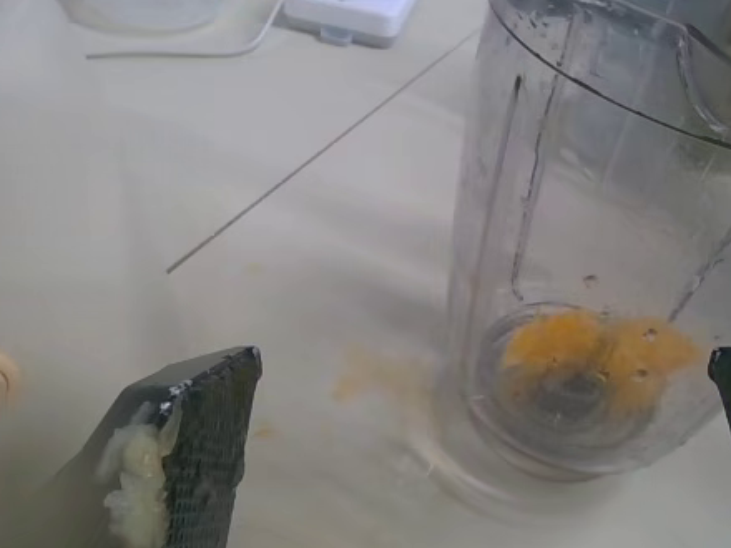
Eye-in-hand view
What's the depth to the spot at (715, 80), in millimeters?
Roughly 108 millimeters.
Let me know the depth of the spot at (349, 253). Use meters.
Roughly 0.324 meters.
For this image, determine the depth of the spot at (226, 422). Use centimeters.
Roughly 8.5 centimeters.
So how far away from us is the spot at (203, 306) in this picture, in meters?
Roughly 0.291 meters.
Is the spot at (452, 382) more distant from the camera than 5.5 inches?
Yes.
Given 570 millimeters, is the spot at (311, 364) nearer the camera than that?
Yes.
